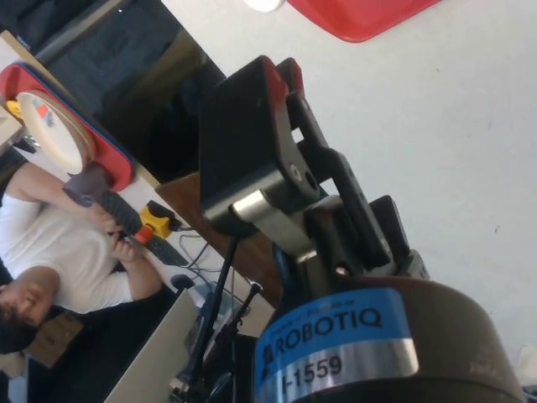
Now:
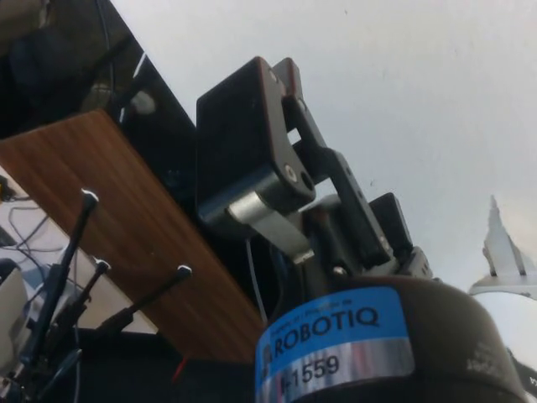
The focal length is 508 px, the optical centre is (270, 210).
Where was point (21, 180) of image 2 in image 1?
[183, 215]
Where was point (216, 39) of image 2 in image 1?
[317, 100]
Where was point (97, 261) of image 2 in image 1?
[251, 282]
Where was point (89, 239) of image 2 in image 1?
[242, 264]
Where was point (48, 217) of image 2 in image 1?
[208, 244]
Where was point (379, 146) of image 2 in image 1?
[498, 192]
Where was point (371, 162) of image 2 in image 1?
[492, 208]
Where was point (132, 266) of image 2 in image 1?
[280, 288]
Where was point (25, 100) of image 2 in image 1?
[196, 129]
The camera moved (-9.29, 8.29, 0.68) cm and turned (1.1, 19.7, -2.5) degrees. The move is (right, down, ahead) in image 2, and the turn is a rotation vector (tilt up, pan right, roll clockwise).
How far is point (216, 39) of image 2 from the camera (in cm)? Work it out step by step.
Same point in image 1: (317, 100)
Lens distortion: small
Without the rotation = (317, 100) rotated by (-1.1, -19.7, 2.5) degrees = (144, 106)
Shift in x = 144 - 216 = -72 px
Pixels from centre = 144 - 270 = -126 px
Depth = (focal length × move right - pixels from centre × move ahead) / shift = (508 × (-9.29) - (-126) × 0.68) / (-72) = (-4719.32 - (-85.68)) / (-72) = -4633.64 / (-72) = 64.4 cm
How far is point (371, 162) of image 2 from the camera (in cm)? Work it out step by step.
Same point in image 1: (492, 208)
Lens distortion: small
Without the rotation = (492, 208) rotated by (-1.1, -19.7, 2.5) degrees = (304, 223)
Shift in x = 304 - 371 = -67 px
Pixels from centre = 304 - 270 = 34 px
Depth = (focal length × move right - pixels from centre × move ahead) / shift = (508 × (-9.29) - 34 × 0.68) / (-67) = (-4719.32 - 23.12) / (-67) = -4742.44 / (-67) = 70.8 cm
